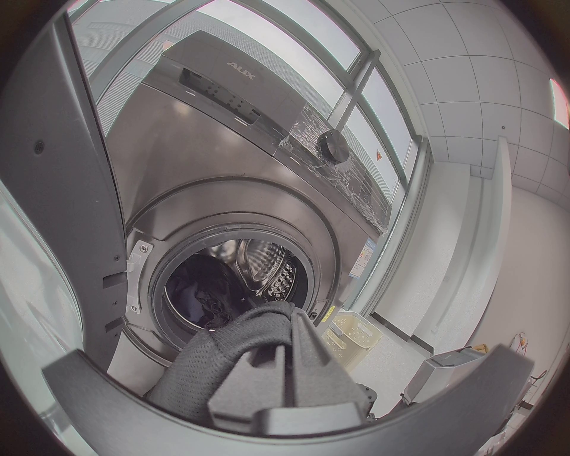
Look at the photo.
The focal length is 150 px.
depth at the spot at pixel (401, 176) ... 184.8 cm
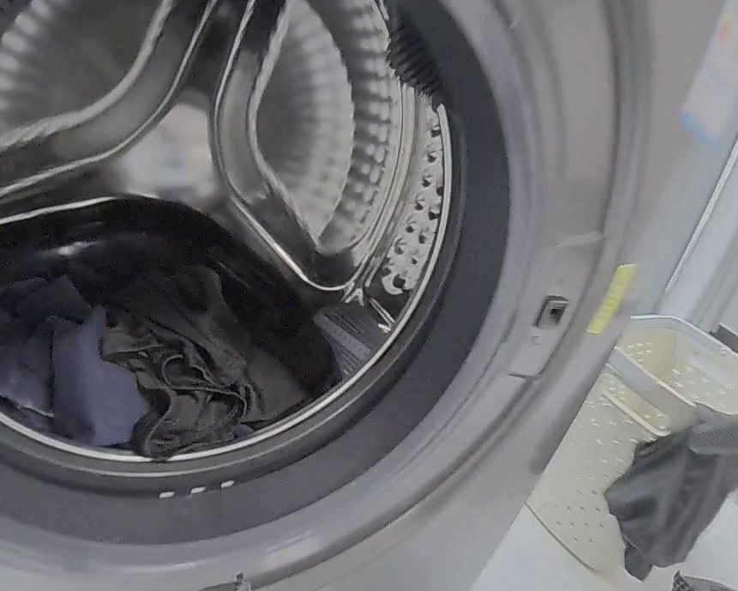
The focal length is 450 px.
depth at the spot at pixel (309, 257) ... 51.3 cm
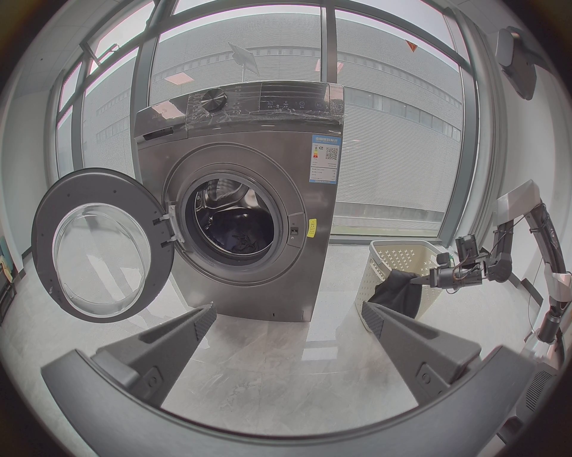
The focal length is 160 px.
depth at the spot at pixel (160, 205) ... 38.2 cm
